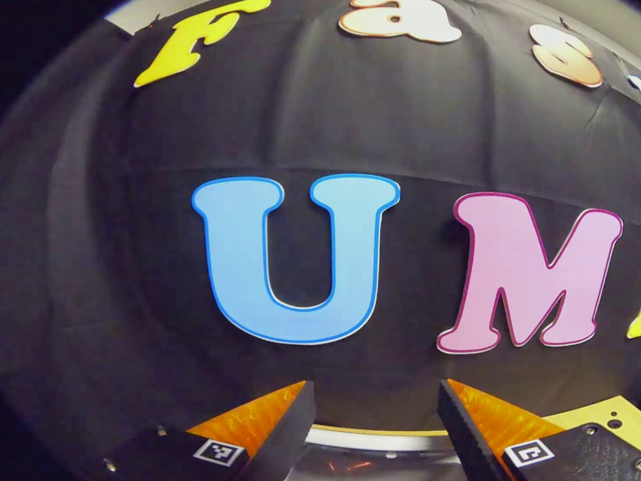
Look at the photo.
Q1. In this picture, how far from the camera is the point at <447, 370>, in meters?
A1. Roughly 0.408 meters.

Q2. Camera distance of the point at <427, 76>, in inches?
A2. Maybe 14.5 inches.

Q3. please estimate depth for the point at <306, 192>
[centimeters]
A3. The point at <306, 192> sits about 41.6 centimeters away.

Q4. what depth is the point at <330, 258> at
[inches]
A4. Roughly 16.5 inches.

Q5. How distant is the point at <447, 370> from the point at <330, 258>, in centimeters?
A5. I'd say 31.5 centimeters.

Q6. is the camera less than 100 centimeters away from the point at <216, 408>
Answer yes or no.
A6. Yes.

